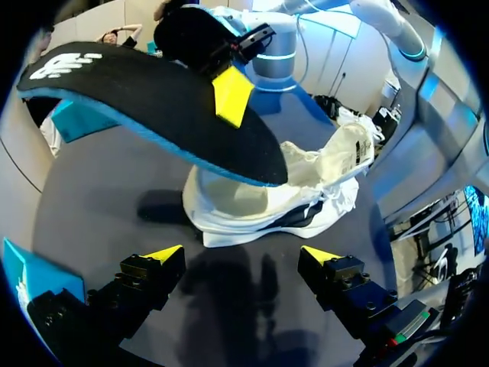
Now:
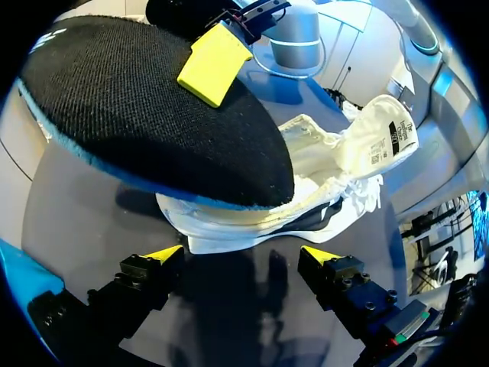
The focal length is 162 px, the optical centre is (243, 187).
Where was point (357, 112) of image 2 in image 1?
[351, 117]
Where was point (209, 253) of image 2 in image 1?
[219, 246]
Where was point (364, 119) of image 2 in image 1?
[336, 140]
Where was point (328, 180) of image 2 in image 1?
[303, 188]
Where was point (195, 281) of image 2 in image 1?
[207, 270]
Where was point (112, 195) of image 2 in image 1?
[133, 201]
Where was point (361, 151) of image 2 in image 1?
[335, 164]
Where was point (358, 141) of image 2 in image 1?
[333, 156]
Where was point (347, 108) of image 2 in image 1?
[343, 114]
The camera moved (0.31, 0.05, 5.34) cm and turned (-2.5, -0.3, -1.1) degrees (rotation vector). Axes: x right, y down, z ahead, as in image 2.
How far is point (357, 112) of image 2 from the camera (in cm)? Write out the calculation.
Match in image 1: (351, 117)
Lens distortion: too large to triangulate
Estimated depth ≈ 162.8 cm
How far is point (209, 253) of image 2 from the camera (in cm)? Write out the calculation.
Match in image 1: (219, 246)
Lens distortion: too large to triangulate
Estimated depth ≈ 17.1 cm
